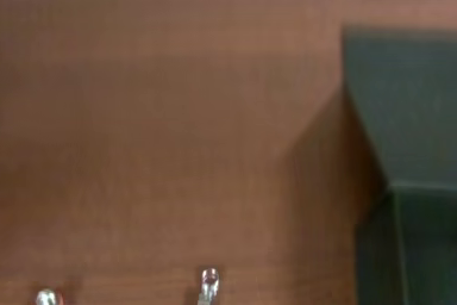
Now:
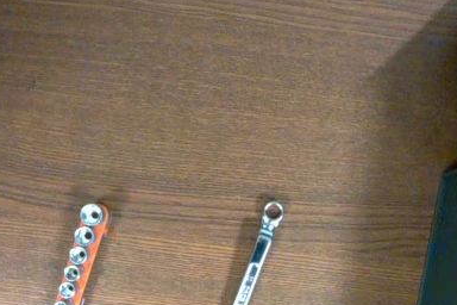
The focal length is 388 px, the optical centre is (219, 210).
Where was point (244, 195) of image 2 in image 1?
[184, 269]
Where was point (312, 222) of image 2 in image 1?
[247, 285]
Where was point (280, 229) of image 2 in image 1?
[219, 294]
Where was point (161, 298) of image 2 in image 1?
out of view
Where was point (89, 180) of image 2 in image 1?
[47, 275]
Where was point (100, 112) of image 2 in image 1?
[57, 218]
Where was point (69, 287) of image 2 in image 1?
out of view
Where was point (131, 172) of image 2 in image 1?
[84, 263]
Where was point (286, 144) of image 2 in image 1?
[216, 223]
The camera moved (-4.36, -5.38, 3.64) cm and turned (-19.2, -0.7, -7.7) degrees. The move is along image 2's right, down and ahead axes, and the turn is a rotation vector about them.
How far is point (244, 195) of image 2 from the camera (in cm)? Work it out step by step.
Same point in image 1: (184, 269)
Lens distortion: small
Corrected for the turn = (184, 269) rotated by (19.2, 0.7, 7.7) degrees = (190, 133)
Shift in y = 133 - 195 = -62 px
Pixels from centre = 133 - 210 = -77 px
Depth = (focal length * move down - pixels from centre * move ahead) / shift = (388 * (-5.38) - (-77) * 3.64) / (-62) = (-2087.44 - (-280.28)) / (-62) = -1807.16 / (-62) = 29.1 cm
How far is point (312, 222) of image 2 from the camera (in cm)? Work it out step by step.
Same point in image 1: (247, 285)
Lens distortion: small
Corrected for the turn = (247, 285) rotated by (19.2, 0.7, 7.7) degrees = (250, 157)
Shift in y = 157 - 222 = -65 px
Pixels from centre = 157 - 210 = -53 px
Depth = (focal length * move down - pixels from centre * move ahead) / shift = (388 * (-5.38) - (-53) * 3.64) / (-65) = (-2087.44 - (-192.92)) / (-65) = -1894.52 / (-65) = 29.1 cm
